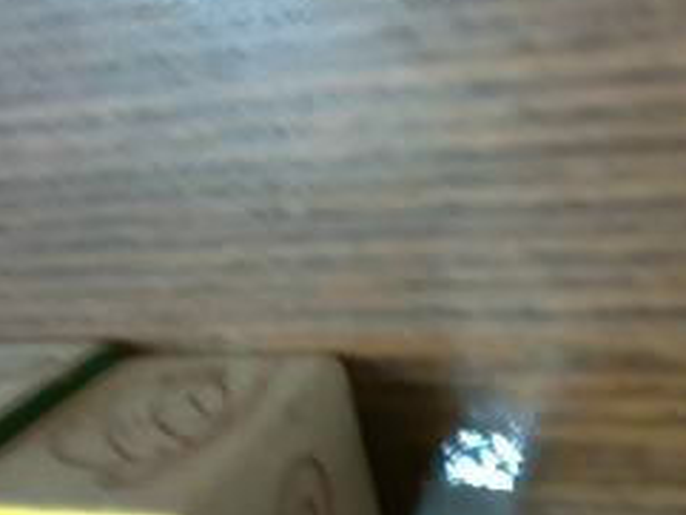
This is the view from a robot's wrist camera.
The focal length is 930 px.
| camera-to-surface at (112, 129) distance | 10.1 cm. |
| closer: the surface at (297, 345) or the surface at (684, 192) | The surface at (684, 192). |
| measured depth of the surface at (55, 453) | 8.8 cm. |
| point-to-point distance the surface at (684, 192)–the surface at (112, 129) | 5.8 cm. |
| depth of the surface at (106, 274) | 10.8 cm. |
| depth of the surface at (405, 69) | 8.6 cm. |
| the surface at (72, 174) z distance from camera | 10.5 cm. |
